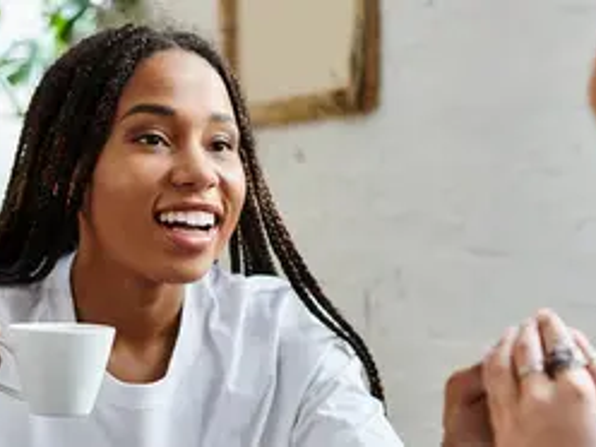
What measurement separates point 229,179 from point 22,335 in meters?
0.33

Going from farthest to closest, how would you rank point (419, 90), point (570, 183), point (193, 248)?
point (419, 90) → point (570, 183) → point (193, 248)

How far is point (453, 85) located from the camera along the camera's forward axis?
1827 millimetres

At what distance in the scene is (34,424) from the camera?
51.2 inches

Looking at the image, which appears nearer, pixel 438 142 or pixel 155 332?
pixel 155 332

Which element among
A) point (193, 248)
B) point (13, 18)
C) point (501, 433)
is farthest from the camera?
point (13, 18)

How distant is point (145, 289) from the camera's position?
1369 mm

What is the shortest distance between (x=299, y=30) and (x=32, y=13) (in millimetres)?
1724

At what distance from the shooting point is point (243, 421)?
1.34 metres

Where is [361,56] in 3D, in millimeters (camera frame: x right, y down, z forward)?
(83, -217, 1993)

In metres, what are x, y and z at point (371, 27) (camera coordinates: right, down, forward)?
(0.09, -0.25, 1.97)

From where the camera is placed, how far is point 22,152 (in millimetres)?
1368

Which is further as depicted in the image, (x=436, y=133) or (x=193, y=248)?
(x=436, y=133)

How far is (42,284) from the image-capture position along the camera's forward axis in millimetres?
1391

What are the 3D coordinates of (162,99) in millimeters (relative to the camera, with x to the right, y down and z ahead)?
(-114, -104, 1296)

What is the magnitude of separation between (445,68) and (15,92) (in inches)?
74.5

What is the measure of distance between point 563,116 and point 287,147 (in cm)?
74

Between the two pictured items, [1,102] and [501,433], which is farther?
[1,102]

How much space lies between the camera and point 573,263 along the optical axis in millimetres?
1601

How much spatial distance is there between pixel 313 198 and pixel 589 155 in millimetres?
705

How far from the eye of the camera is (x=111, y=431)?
1.32 m

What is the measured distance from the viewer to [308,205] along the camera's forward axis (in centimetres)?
223

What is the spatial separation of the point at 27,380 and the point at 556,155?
775 millimetres
